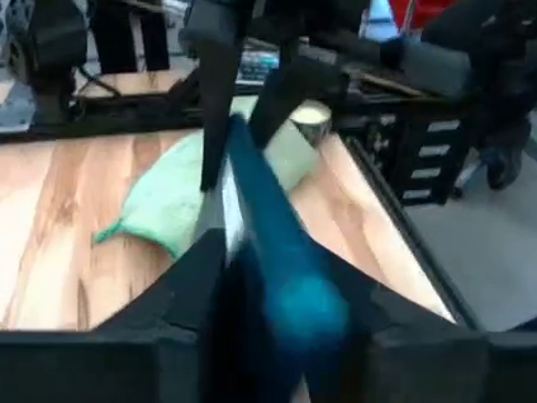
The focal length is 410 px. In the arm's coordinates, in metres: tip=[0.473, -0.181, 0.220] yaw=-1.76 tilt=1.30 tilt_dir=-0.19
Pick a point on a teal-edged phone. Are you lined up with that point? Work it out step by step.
Teal-edged phone: at (275, 251)
Going straight down, the gripper lands at: (259, 250)
Error right in the image ≈ 0.000 m
Error up in the image ≈ -0.023 m
Image right, in the arm's axes = (cos(yaw), sin(yaw)) = (cos(-1.76), sin(-1.76)) = (-0.188, -0.982)
Image up, in the arm's axes = (-sin(yaw), cos(yaw)) = (0.982, -0.188)
Move = error right × image right + error up × image up = 0.000 × (-0.188, -0.982) + (-0.023) × (0.982, -0.188) = (-0.023, 0.004) m
Goal = tip + move = (0.473, -0.181) + (-0.023, 0.004) = (0.450, -0.177) m
Distance to move = √((-0.023)² + 0.004²) = 0.023 m
Lined up (within 0.02 m)? 0.023 ≥ 0.02, so no
